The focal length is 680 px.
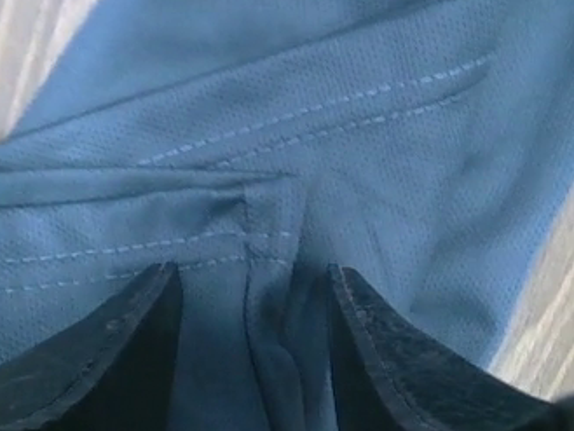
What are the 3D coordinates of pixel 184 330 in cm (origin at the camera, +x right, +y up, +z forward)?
(-2.3, -2.5, 15.0)

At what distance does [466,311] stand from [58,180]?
0.326ft

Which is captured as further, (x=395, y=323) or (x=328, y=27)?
(x=328, y=27)

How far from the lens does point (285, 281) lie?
15.2 cm

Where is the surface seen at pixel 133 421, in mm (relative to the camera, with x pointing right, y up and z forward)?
(-23, -31, 102)

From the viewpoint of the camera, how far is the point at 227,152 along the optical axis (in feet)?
0.506

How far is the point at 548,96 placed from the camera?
161 millimetres

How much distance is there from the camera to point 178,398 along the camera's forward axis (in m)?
0.148

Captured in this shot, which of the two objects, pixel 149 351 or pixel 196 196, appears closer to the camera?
pixel 149 351

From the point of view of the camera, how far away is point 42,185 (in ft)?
0.494

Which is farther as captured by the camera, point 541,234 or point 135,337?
point 541,234

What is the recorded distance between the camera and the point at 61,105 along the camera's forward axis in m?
0.157

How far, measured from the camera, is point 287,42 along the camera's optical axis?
0.155 m

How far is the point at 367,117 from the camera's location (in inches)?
5.94

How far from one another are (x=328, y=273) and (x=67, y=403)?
7.5cm

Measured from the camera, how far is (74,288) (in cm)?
14.7

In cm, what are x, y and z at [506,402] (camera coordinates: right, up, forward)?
(2.4, -2.0, 7.5)

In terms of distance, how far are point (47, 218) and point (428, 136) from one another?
86 millimetres

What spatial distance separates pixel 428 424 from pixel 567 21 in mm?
128

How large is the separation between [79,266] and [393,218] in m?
0.070
